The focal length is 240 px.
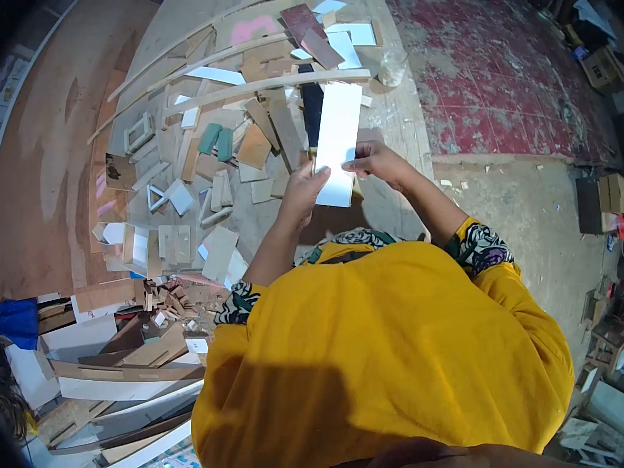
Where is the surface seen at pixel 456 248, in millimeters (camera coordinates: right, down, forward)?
(230, 21, 332)

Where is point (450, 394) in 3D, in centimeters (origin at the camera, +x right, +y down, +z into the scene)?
(10.2, 11.9, 12.7)

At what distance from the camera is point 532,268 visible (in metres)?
1.123

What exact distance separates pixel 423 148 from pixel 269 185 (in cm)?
40.0

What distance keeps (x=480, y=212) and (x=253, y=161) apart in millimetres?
1281

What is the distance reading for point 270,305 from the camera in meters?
0.269

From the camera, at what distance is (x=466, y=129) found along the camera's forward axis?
104.6 cm

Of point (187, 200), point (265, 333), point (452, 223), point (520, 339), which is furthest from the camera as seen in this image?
point (187, 200)

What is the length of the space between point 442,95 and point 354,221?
1.106 meters

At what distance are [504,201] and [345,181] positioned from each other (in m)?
1.373

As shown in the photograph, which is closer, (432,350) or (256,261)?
(432,350)

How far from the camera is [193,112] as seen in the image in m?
0.584

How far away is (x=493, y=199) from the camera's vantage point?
1145mm

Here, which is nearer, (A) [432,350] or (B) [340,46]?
(A) [432,350]

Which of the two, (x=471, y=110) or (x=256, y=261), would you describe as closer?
(x=256, y=261)

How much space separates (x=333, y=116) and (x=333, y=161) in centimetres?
8.2

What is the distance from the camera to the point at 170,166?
62.8 centimetres

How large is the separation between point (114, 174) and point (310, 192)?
66.5cm

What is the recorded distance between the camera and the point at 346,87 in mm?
357

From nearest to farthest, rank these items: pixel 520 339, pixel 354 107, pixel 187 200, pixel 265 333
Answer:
pixel 520 339, pixel 265 333, pixel 354 107, pixel 187 200

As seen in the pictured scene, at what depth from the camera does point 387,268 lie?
26.4 centimetres

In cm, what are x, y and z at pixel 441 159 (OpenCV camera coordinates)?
(68.1, -40.7, 110.0)

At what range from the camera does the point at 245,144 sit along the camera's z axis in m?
0.571
